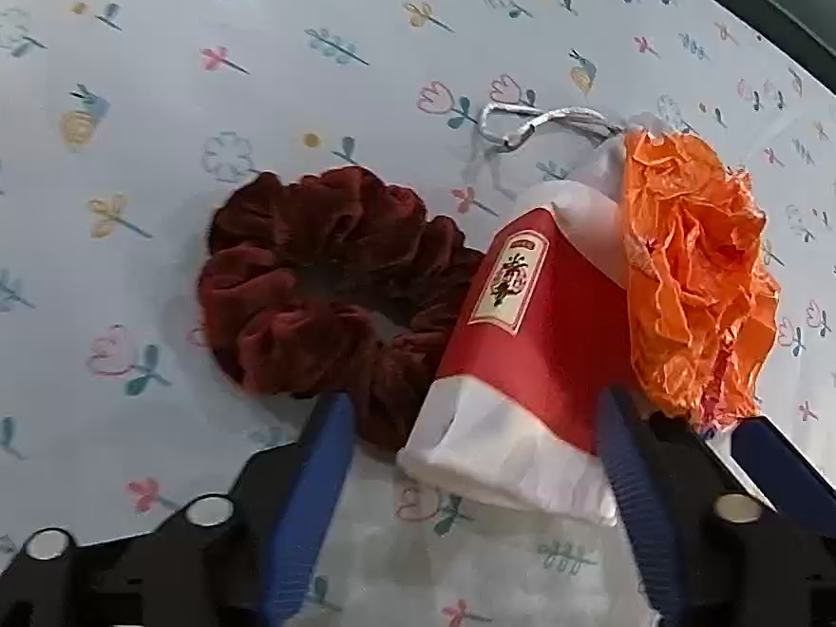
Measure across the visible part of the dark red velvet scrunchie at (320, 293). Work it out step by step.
Real size: about 6.3 cm
Opposite edges: (281, 395), (375, 174)
Size in the image = sqrt((375 - 281)^2 + (395 - 174)^2) = 240 px
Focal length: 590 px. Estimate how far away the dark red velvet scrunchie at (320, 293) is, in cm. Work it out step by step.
Distance = focal length * real size / size in the image = 590 * 6.3 / 240 = 15.5 cm
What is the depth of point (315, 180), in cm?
15.2
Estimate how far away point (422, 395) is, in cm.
15.1
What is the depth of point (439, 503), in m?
0.16
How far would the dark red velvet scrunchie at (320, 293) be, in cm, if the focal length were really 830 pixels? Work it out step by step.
Distance = focal length * real size / size in the image = 830 * 6.3 / 240 = 21.8 cm
